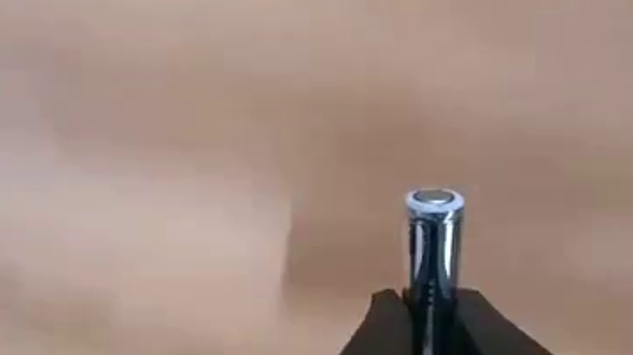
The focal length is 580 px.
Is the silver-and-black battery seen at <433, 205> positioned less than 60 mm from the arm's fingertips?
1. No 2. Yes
2. Yes
